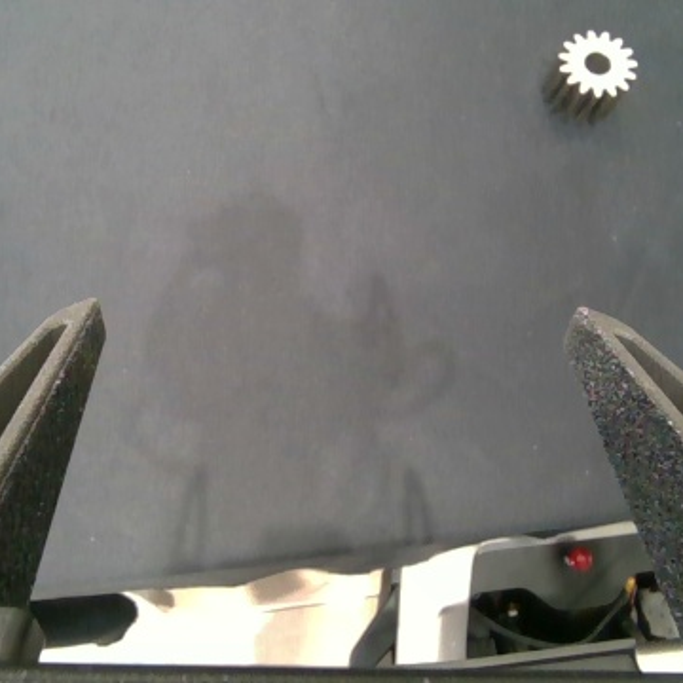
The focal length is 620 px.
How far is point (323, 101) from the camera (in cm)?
36.0
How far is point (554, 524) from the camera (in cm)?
30.3
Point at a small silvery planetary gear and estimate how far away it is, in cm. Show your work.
Location: (594, 69)
Edges: (559, 59), (625, 92)
Size in pixels = sqrt((625 - 559)^2 + (92 - 59)^2) = 74 px
Physical size: about 4.0 cm
Distance from the camera = focal length * physical size / size in pixels = 620 * 4.0 / 74 = 33.5 cm
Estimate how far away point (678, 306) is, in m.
0.33
